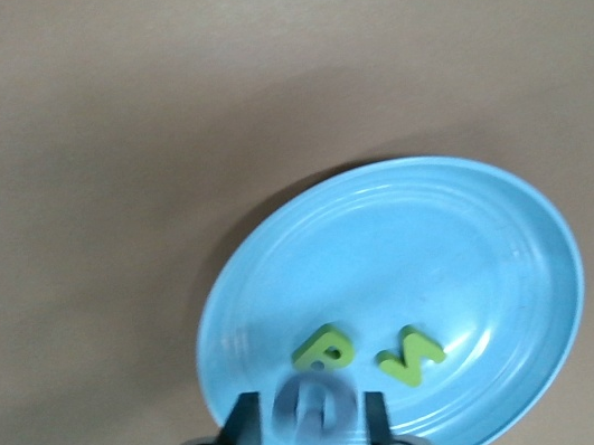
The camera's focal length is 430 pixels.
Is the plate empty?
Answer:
No, there are items on it.
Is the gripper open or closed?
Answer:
It's open.
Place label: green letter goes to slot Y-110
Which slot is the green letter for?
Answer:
Y-110
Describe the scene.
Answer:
A light blue oval plate sits on a plain brownish surface, with small green letter-shaped pieces on it. Dark gripper fingers reach in from the bottom edge, with a blurry bluish-grey rounded object between them.
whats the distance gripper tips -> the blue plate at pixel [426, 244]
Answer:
approximately 4.0 inches
